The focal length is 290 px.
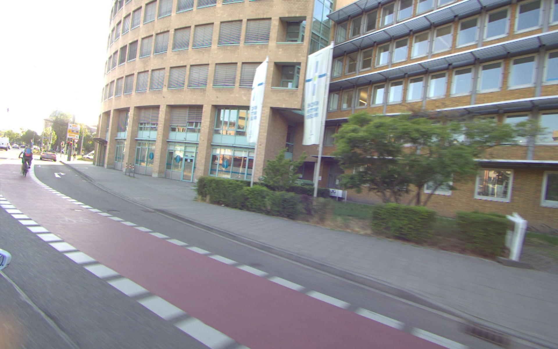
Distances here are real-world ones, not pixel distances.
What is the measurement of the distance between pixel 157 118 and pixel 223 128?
8.50 m

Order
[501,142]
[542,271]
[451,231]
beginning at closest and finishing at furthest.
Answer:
[542,271]
[501,142]
[451,231]

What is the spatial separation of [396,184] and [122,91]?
3246 cm

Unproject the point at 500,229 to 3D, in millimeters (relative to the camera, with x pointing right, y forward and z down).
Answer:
(5578, 7247, 1144)

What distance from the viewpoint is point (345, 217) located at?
1219cm

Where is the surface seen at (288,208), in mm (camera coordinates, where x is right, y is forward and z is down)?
(282, 10213, 904)

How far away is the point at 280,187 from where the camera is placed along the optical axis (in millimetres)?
15557

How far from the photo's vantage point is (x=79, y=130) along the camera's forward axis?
48.1 meters

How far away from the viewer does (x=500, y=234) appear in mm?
7294

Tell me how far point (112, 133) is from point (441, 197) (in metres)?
34.7

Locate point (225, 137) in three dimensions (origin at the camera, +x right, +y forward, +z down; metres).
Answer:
(-4.75, 25.11, -3.81)

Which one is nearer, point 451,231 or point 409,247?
point 409,247

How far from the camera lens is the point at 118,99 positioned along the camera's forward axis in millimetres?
32923

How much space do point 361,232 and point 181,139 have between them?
22505 mm

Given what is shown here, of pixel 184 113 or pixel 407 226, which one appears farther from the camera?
pixel 184 113

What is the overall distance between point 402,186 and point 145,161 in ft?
86.2

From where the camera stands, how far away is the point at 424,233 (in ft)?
27.0

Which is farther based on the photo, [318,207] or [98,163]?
[98,163]

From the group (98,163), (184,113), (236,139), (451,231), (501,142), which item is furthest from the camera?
(98,163)

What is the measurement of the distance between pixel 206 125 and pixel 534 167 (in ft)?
74.2

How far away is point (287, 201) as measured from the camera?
1044cm

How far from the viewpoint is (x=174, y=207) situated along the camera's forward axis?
36.6 ft

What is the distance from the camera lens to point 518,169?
15853 millimetres
